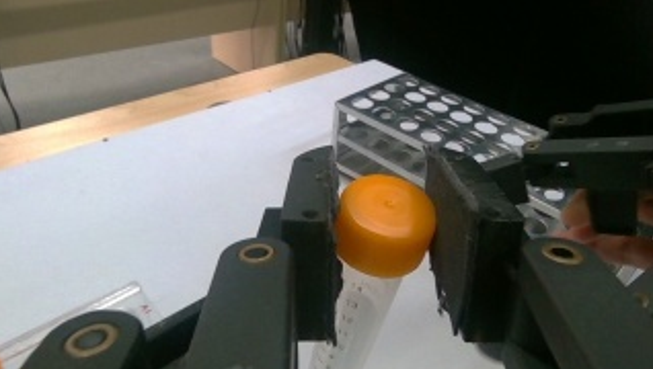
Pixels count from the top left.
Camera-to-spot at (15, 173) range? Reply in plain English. The spot at (15, 173) appears at a camera distance of 38 centimeters.
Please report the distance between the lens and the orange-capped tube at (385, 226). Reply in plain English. Measured from the camera, the orange-capped tube at (385, 226) is 9 centimeters away.
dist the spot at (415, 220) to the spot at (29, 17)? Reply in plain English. From the spot at (415, 220) to the spot at (29, 17) it is 158 centimeters.
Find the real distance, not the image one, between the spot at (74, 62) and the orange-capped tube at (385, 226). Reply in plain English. In the real scene, the spot at (74, 62) and the orange-capped tube at (385, 226) are separated by 252 centimeters, point to point.
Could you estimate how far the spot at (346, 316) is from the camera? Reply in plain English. The spot at (346, 316) has a depth from the camera of 10 centimeters.
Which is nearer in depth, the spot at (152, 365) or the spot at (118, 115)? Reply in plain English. From the camera's viewpoint, the closer of the spot at (152, 365) and the spot at (118, 115) is the spot at (152, 365).
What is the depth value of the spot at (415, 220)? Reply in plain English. From the viewpoint of this photo, the spot at (415, 220) is 9 centimeters away.
